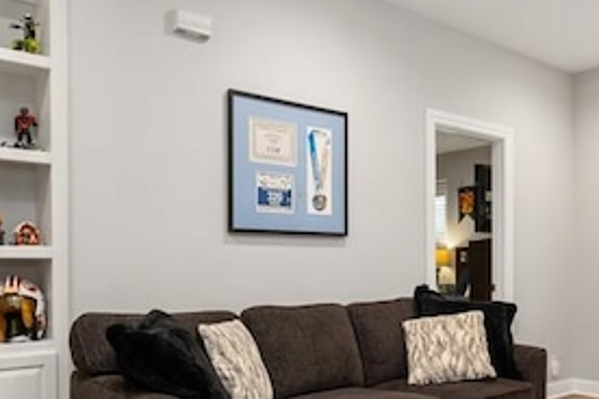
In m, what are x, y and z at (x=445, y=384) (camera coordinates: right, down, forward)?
(0.75, 0.95, 3.09)

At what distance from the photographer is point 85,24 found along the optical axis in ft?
9.97

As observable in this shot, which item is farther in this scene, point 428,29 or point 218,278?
point 428,29

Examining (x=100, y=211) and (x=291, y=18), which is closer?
(x=100, y=211)

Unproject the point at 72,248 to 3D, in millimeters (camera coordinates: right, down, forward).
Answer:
(-977, 226, 2886)

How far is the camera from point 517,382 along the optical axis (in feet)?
10.3

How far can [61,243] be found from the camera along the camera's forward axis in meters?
2.85

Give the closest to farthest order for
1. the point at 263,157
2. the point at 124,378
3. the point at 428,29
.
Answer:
the point at 124,378 < the point at 263,157 < the point at 428,29

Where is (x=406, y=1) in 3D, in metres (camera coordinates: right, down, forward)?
(0.70, -1.25, 4.12)

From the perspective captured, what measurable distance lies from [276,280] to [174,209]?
70 cm

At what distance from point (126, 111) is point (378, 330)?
1673 mm

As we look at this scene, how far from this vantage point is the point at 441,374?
3.16m

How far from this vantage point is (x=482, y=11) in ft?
13.8

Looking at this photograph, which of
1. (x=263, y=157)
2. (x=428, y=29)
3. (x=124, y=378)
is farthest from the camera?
(x=428, y=29)

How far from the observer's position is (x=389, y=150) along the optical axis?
4.09 metres

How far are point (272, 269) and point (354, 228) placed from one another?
643mm

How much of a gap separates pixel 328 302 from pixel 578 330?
2.60m

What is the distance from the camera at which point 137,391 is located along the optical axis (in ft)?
7.33

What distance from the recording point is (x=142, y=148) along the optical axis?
3.12 metres

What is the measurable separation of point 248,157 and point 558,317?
308cm

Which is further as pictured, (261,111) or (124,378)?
(261,111)

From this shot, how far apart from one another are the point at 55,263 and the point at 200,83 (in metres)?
1.14

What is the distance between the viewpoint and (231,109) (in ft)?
11.2
